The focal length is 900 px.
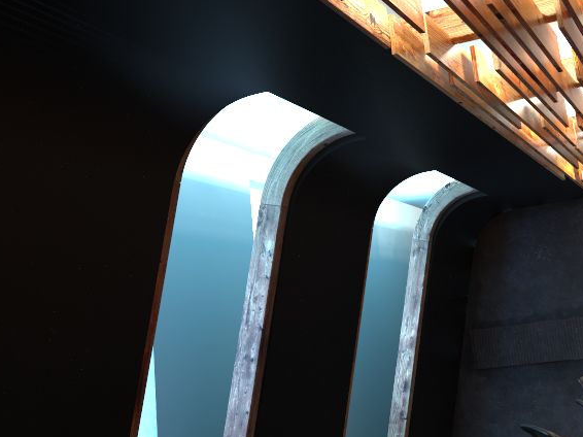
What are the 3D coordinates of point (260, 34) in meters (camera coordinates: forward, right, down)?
(4.13, -0.15, -0.85)

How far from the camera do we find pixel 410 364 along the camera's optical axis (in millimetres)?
9355

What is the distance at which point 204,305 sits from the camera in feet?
25.0

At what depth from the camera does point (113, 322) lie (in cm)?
492

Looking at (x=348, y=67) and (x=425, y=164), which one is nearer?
(x=348, y=67)

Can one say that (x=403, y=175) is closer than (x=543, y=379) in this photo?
Yes

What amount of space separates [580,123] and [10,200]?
12.3ft

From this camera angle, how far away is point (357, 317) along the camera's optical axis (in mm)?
7853

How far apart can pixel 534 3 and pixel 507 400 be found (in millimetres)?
7169

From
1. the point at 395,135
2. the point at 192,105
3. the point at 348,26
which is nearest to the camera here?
the point at 348,26

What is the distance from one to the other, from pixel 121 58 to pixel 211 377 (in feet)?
12.8

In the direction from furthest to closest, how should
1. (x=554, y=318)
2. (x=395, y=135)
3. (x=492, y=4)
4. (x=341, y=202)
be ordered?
(x=554, y=318) → (x=341, y=202) → (x=395, y=135) → (x=492, y=4)

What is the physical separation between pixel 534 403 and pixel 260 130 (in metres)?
4.82

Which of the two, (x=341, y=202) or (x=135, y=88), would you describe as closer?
(x=135, y=88)

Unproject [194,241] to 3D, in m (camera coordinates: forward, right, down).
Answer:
(7.60, -0.80, 0.18)

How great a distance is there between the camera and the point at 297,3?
3795 mm

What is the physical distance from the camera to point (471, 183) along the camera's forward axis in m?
8.50

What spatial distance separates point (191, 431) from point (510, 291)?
15.8 ft

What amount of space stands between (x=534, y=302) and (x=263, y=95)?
5061mm

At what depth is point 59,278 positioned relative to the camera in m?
4.50

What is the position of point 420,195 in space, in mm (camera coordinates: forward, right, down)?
(12037, 1728, -311)

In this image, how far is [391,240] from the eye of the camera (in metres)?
11.9

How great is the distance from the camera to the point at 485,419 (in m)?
10.6
